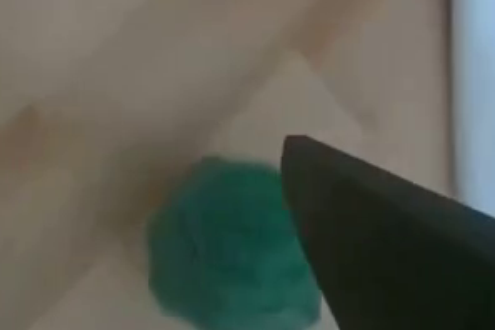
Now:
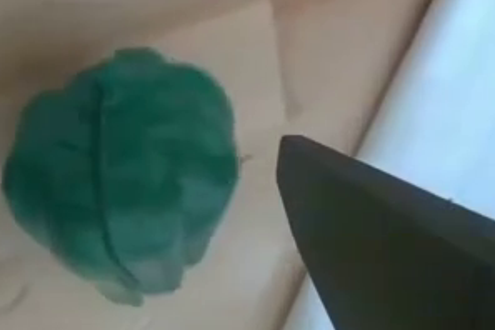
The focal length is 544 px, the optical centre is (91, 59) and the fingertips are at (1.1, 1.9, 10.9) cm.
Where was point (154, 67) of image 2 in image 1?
[220, 175]
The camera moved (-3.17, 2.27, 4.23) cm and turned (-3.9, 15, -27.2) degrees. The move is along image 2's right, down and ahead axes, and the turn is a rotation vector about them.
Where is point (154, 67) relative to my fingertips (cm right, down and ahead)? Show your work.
In image 1: (220, 175)
Lens distortion: small
Without the rotation = (220, 175) rotated by (3.9, -15, 27.2) degrees = (23, 148)
Parallax in x = 23 − 154 = -131 px
Pixels from centre = 23 − 91 = -68 px
Depth = (focal length × move right − pixels from centre × move ahead) / parallax = (544 × (-3.17) − (-68) × 4.23) / (-131) = (-1724.48 − (-287.64)) / (-131) = -1436.84 / (-131) = 11.0 cm
Right of the camera = (x − centre x) × depth / focal length = (154 − 91) × 11.0 / 544 = 1.3 cm
Down from the camera = (y − centre y) × depth / focal length = (67 − 59) × 11.0 / 544 = 0.2 cm
Offset = (right, down, depth) − fingertips = (1.3, 0.2, 11.0) − (1.1, 1.9, 10.9) = (0.2, -1.7, 0.1) cm
Would closing now pinch that exact spot? maybe
